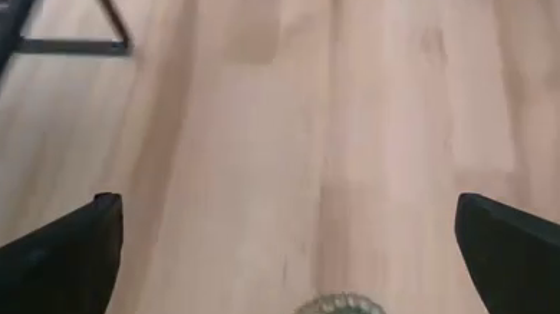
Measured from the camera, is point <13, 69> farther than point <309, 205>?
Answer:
Yes
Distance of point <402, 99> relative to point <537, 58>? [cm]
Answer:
Roughly 11.5cm
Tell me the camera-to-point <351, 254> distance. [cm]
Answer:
Roughly 31.2cm
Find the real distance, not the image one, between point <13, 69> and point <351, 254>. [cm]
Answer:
Roughly 33.0cm
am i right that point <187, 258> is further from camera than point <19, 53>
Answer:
No
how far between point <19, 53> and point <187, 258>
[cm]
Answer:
Roughly 25.6cm
